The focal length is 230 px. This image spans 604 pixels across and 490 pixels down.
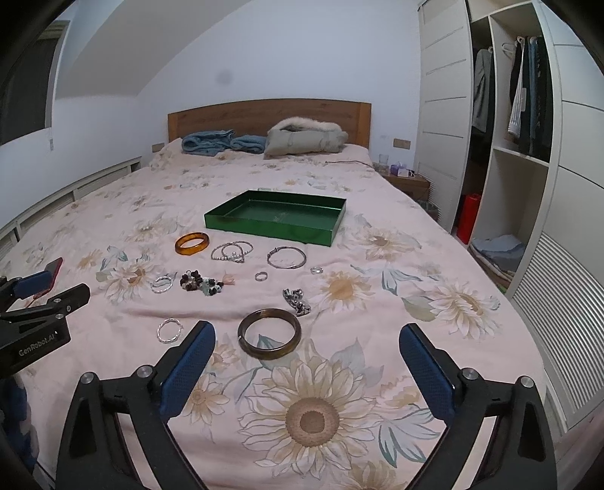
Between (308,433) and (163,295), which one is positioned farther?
(163,295)

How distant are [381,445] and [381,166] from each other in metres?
1.95

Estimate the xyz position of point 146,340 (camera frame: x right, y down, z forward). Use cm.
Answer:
(-20.9, 10.8, 23.5)

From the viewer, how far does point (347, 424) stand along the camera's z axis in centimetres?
17.4

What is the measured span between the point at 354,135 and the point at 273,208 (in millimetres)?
1527

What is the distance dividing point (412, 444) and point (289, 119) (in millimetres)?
1792

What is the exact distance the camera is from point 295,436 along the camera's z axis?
6.46 inches

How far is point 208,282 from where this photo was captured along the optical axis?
34.1 cm

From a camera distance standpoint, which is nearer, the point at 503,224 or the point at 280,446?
the point at 280,446

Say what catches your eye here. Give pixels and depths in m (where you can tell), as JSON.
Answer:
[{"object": "dark bead bracelet", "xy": [202, 282]}, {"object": "thin silver bangle", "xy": [285, 258]}, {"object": "dark brown bangle", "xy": [270, 334]}, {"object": "empty green tray", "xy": [271, 226], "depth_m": 0.465}, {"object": "amber bangle", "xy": [191, 243]}, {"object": "pearl bracelet", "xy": [230, 252]}]

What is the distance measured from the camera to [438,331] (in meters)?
0.26

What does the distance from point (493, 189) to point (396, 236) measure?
1.17 m

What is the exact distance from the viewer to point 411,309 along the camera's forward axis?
0.964 feet

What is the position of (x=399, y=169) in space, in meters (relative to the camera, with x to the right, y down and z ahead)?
(0.728, -0.694, 1.651)

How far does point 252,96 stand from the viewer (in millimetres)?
1620

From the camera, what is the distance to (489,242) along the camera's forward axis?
1.17m

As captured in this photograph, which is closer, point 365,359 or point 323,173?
point 365,359

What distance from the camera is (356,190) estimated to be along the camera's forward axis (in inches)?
33.11
